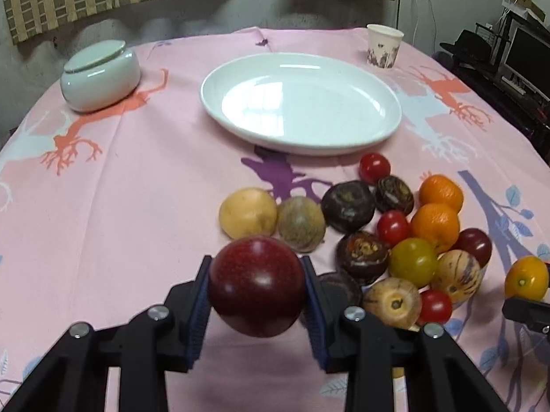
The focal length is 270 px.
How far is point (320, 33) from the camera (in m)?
0.551
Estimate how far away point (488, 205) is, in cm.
22.8
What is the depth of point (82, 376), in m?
0.046
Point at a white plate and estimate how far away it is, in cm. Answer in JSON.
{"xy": [300, 103], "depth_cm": 34.1}
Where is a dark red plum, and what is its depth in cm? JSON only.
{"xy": [257, 285], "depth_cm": 8.9}
